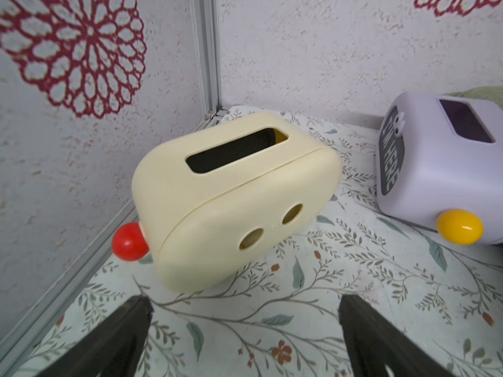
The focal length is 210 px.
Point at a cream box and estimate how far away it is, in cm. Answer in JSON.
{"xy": [234, 195], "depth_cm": 14.0}
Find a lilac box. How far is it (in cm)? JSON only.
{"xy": [463, 167], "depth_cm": 18.3}
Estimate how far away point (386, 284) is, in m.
0.207
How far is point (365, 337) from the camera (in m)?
0.077
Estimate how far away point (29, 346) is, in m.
0.168
